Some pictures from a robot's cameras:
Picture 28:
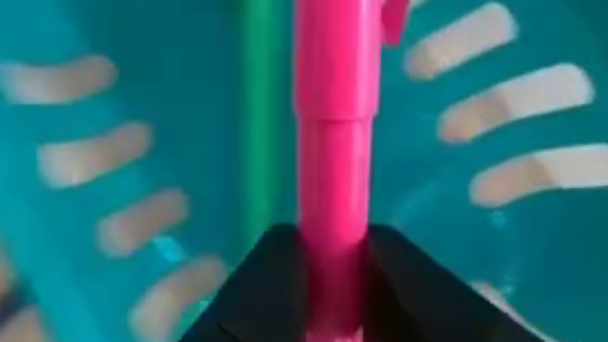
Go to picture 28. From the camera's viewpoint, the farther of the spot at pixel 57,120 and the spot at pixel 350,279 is the spot at pixel 57,120.
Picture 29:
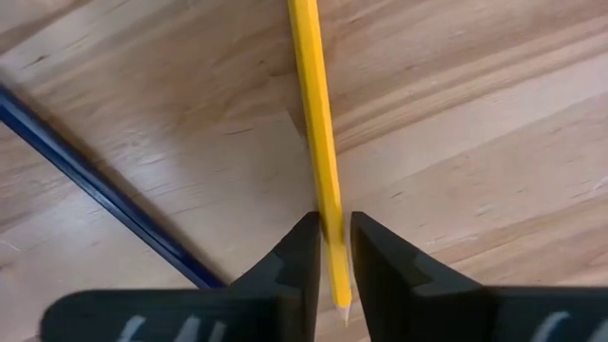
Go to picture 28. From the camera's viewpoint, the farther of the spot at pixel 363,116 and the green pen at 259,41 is the green pen at 259,41.
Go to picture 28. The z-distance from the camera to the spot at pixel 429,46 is 26.5 centimetres.
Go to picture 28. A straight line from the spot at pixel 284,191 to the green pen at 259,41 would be 5.3 centimetres long.
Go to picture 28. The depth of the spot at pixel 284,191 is 26.0 centimetres.
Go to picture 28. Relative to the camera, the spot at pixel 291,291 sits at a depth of 8.2 centimetres.
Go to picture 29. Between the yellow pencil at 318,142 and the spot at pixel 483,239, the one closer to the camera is the yellow pencil at 318,142.
